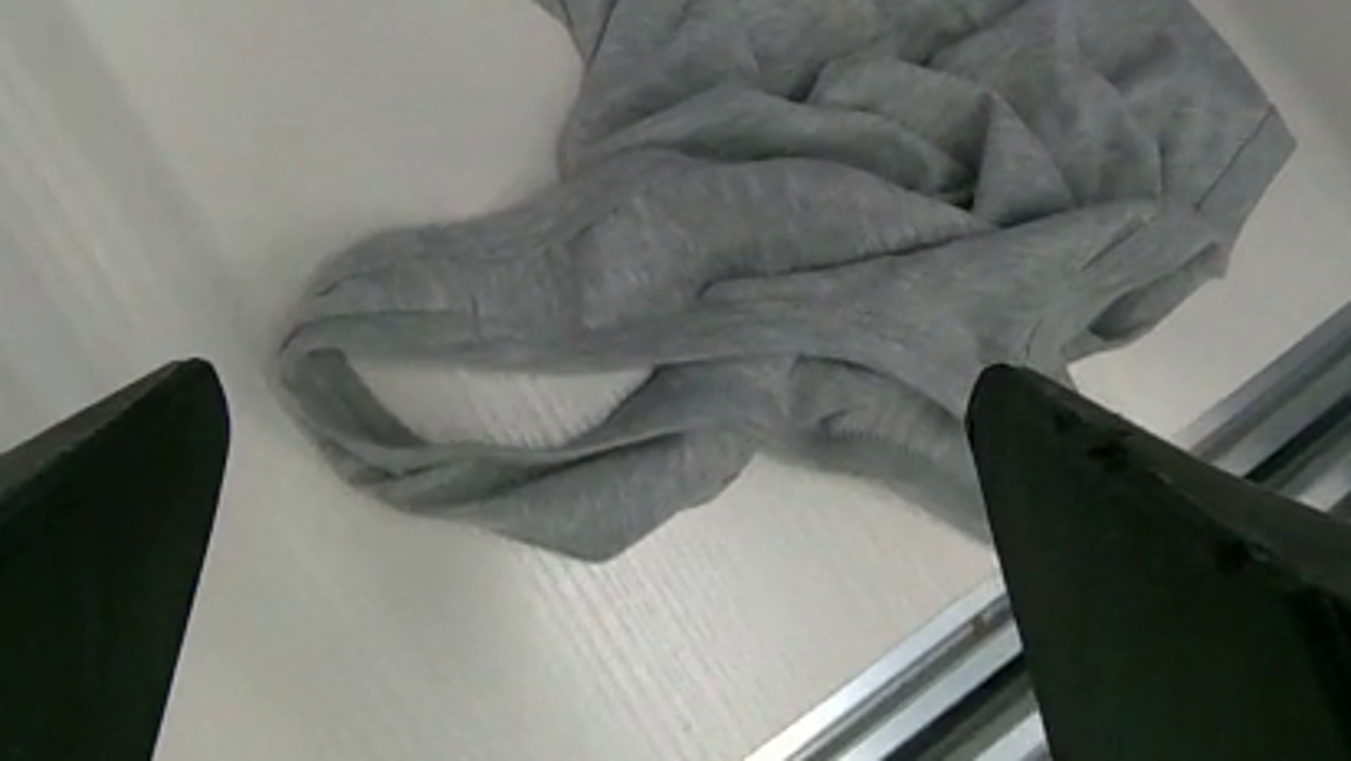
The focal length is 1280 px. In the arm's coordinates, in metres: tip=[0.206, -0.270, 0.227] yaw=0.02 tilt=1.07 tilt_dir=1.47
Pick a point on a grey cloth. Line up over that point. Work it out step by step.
Grey cloth: pixel (906, 132)
Where the gripper would land: (454, 455)
Gap right in the image: about 0.129 m
Gap up in the image: about 0.095 m
Image right, in the arm's axes = (cos(yaw), sin(yaw)) = (cos(0.02), sin(0.02)) = (1.000, 0.020)
Image up, in the arm's axes = (-sin(yaw), cos(yaw)) = (-0.020, 1.000)
Move = gap right * image right + gap up * image up = 0.129 * (1.000, 0.020) + 0.095 * (-0.020, 1.000) = (0.127, 0.098) m
Goal = tip + move = (0.206, -0.270) + (0.127, 0.098) = (0.333, -0.172) m
Distance to move = sqrt(0.127^2 + 0.098^2) = 0.160 m
Lined up before moving (within 0.02 m)? 0.160 >= 0.02, so no
